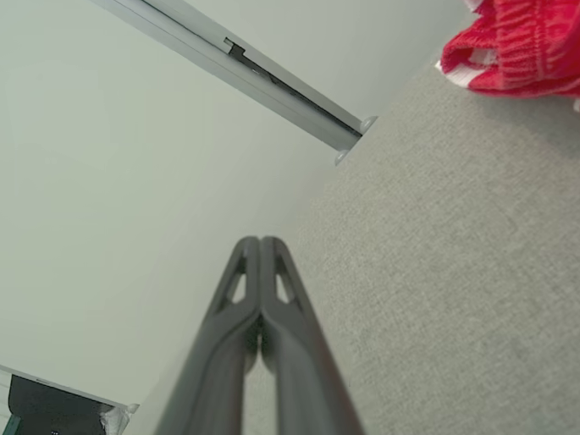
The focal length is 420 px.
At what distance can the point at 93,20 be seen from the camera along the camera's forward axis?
1.940 ft

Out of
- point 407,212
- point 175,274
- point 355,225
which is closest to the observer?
point 407,212

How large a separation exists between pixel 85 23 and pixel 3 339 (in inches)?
31.79

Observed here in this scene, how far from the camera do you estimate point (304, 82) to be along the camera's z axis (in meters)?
0.66

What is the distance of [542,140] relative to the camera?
0.692 feet

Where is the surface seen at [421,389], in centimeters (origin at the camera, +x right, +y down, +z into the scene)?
(6.2, 8.2, 20.0)

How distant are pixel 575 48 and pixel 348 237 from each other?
198mm

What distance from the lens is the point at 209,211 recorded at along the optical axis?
78.7 cm

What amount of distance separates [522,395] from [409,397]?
0.181 ft

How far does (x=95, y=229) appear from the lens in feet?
2.63

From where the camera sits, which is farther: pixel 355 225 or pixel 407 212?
pixel 355 225

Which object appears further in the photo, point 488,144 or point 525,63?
point 488,144

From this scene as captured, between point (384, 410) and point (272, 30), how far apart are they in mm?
555

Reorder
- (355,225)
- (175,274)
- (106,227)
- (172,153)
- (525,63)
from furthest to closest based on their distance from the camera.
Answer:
(175,274) > (106,227) > (172,153) > (355,225) > (525,63)

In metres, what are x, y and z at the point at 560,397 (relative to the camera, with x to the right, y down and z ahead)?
(0.097, 0.065, 0.152)

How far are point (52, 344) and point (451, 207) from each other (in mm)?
1061

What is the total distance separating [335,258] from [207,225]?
52.0 cm

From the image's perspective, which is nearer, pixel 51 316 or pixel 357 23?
pixel 357 23

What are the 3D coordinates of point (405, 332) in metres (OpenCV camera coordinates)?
(0.061, 0.061, 0.224)

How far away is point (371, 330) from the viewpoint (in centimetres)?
24.8

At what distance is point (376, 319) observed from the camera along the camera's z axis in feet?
0.81

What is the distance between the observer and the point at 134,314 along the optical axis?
0.94 meters

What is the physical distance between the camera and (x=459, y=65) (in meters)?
0.23
